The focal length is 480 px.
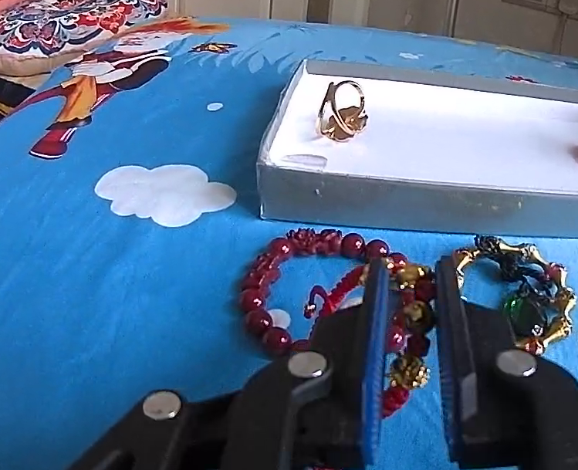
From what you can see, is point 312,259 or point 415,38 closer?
point 312,259

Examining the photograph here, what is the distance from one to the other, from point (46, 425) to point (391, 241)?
18.6 cm

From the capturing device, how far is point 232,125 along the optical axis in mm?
343

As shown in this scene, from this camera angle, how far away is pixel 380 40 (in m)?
0.52

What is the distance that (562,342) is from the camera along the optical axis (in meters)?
0.18

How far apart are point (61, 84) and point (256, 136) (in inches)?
8.67

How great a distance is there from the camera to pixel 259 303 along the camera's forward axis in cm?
20.2

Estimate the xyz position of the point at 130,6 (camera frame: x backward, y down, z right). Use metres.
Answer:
(-0.705, -0.359, -0.287)

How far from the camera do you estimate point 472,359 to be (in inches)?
3.07

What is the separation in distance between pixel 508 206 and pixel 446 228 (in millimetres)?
35

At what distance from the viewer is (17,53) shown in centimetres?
63.4

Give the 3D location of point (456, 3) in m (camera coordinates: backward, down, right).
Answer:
(-0.744, -0.416, 0.289)

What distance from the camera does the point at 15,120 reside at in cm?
35.0

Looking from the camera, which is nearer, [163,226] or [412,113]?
[163,226]

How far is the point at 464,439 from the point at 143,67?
0.45m

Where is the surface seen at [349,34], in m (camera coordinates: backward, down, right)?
(-0.526, -0.237, 0.066)

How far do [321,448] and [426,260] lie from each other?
17.4 centimetres

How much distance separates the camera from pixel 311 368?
78 millimetres

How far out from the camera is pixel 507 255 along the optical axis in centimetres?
21.6

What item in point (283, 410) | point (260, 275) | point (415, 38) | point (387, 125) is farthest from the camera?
point (415, 38)

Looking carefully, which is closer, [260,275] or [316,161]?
[260,275]

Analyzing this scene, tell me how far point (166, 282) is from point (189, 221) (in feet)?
0.15

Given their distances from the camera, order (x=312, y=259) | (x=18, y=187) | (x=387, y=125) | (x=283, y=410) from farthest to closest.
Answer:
(x=387, y=125) > (x=18, y=187) > (x=312, y=259) > (x=283, y=410)
